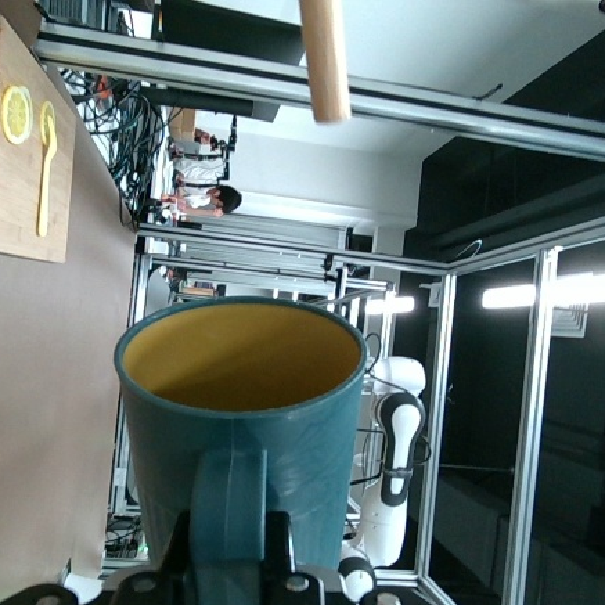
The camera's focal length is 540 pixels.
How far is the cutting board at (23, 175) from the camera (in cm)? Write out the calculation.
True size ≈ 23.5 cm
Endpoints: (18, 255), (31, 56)
Apparent size = √((31 − 18)² + (255 − 56)²) = 199 px
Depth = focal length × true size / apparent size = 540 × 23.5 / 199 = 63.8 cm
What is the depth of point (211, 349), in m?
0.203
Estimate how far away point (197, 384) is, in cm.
20.3
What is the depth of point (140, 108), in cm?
127.7
